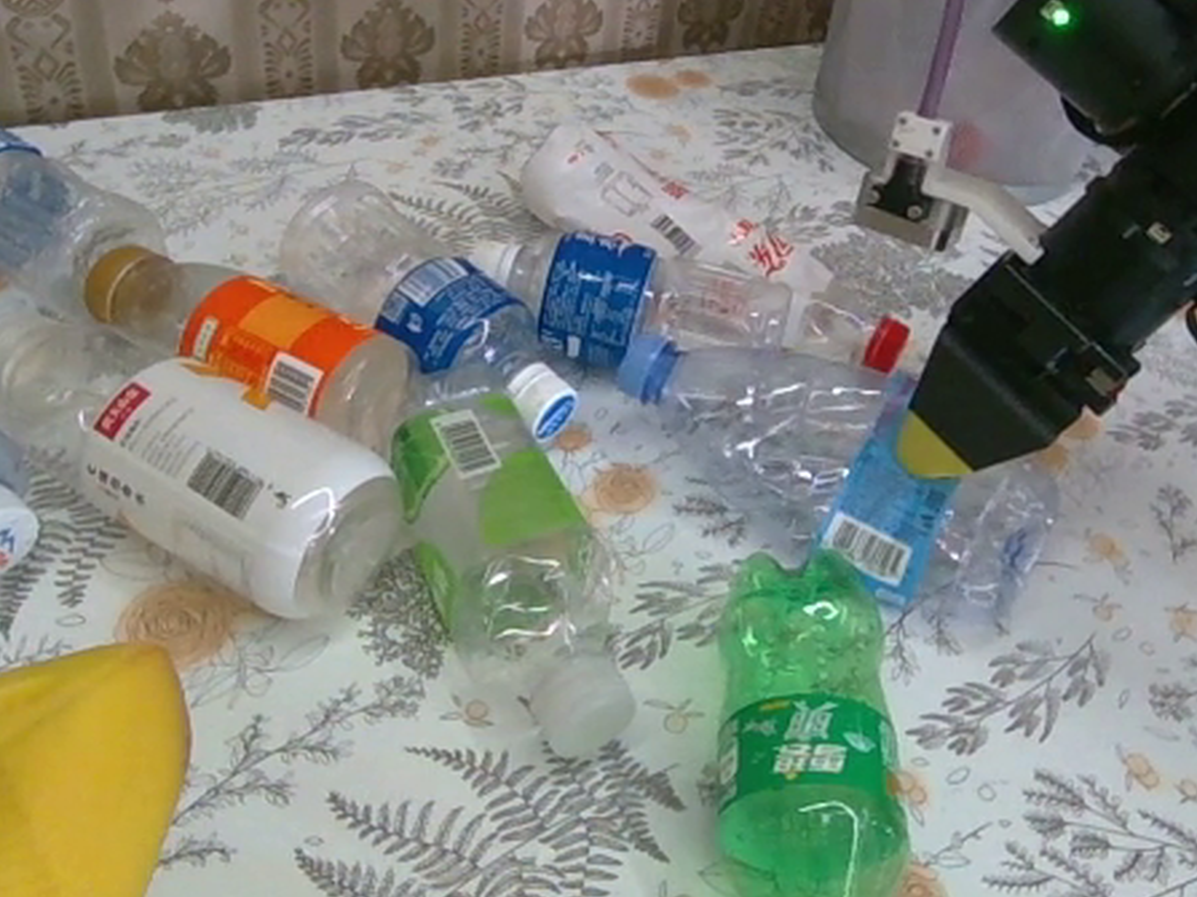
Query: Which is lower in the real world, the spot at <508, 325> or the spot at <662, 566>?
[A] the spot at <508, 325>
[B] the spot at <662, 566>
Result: [B]
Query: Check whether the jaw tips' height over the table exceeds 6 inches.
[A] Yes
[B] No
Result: [A]
